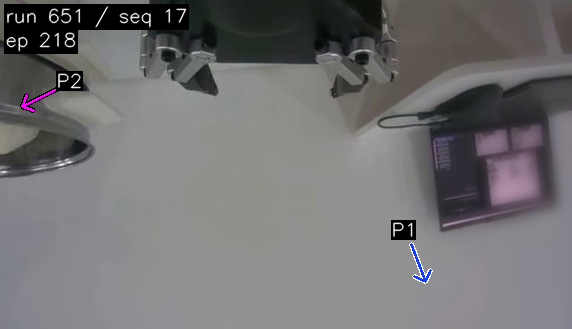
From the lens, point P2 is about 260 millimeters away.
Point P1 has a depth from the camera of 727 millimeters.
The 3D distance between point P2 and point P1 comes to 823 millimeters.
